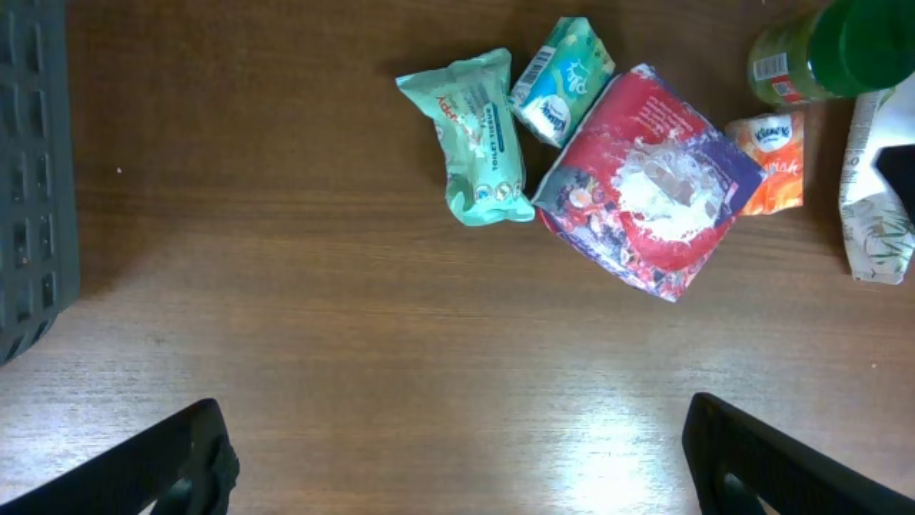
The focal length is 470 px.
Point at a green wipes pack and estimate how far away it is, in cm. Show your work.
Location: (459, 93)
Edge pixels: (452, 64), (497, 220)
Apparent size = sqrt((497 - 452)^2 + (220 - 64)^2) = 162 px
Actual size ≈ 11.5 cm
Distance from the camera = focal length * actual size / apparent size = 470 * 11.5 / 162 = 33.4 cm
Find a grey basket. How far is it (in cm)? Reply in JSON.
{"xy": [39, 251], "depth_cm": 28.2}
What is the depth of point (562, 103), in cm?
32.9
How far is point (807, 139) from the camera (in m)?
0.396
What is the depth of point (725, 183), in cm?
32.8
